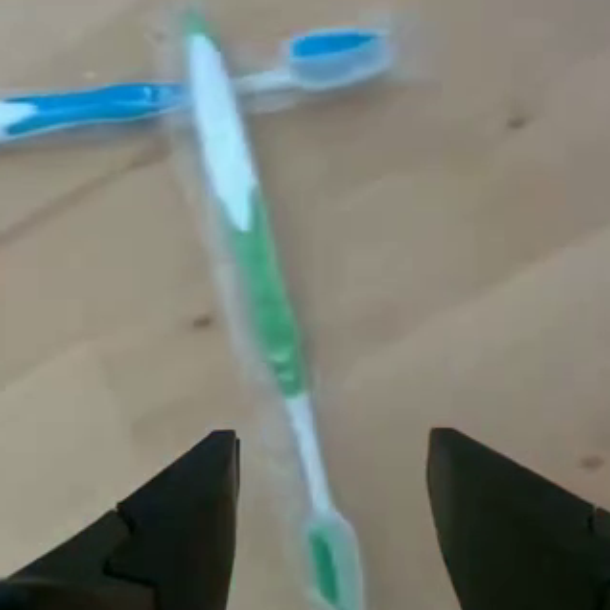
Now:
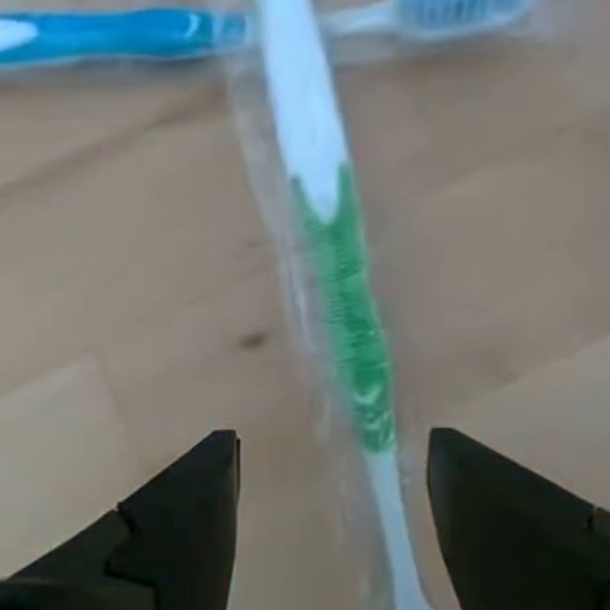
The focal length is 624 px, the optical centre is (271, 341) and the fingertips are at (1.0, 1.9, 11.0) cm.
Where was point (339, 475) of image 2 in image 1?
[262, 415]
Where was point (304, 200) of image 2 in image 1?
[227, 216]
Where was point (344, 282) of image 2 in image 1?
[259, 274]
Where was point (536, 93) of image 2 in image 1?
[405, 122]
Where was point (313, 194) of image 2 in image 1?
[233, 211]
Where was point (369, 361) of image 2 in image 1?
[280, 330]
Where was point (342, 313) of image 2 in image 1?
[259, 296]
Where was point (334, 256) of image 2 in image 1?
[251, 255]
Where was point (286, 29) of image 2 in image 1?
[208, 91]
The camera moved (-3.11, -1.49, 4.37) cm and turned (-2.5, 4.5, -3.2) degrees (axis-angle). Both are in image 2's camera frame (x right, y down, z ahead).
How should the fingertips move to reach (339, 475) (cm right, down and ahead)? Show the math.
Match in image 1: (262, 415)
Lens distortion: small
Without the rotation = (262, 415) rotated by (2.5, -4.5, 3.2) degrees = (210, 386)
Disparity in x = 210 - 339 = -129 px
Pixels from centre = 210 - 271 = -61 px
Depth = (focal length * move right - pixels from centre * move ahead) / disparity = (624 * (-3.11) - (-61) * 4.37) / (-129) = (-1940.64 - (-266.57)) / (-129) = -1674.07 / (-129) = 13.0 cm
Right of the camera = (x - centre x) * depth / focal length = (339 - 271) * 13.0 / 624 = 1.4 cm
Down from the camera = (y - centre y) * depth / focal length = (475 - 341) * 13.0 / 624 = 2.8 cm
Offset = (right, down, depth) - fingertips = (1.4, 2.8, 13.0) - (1.0, 1.9, 11.0) = (0.4, 0.9, 2.0) cm
Between the fingers? no
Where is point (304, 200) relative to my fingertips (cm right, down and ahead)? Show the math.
Match in image 1: (227, 216)
Lens distortion: small
Without the rotation = (227, 216) rotated by (2.5, -4.5, 3.2) degrees = (185, 183)
Disparity in x = 185 - 304 = -119 px
Pixels from centre = 185 - 271 = -86 px
Depth = (focal length * move right - pixels from centre * move ahead) / disparity = (624 * (-3.11) - (-86) * 4.37) / (-119) = (-1940.64 - (-375.82)) / (-119) = -1564.82 / (-119) = 13.1 cm
Right of the camera = (x - centre x) * depth / focal length = (304 - 271) * 13.1 / 624 = 0.7 cm
Down from the camera = (y - centre y) * depth / focal length = (200 - 341) * 13.1 / 624 = -3.0 cm
Offset = (right, down, depth) - fingertips = (0.7, -3.0, 13.1) - (1.0, 1.9, 11.0) = (-0.3, -4.9, 2.1) cm
Between the fingers? no
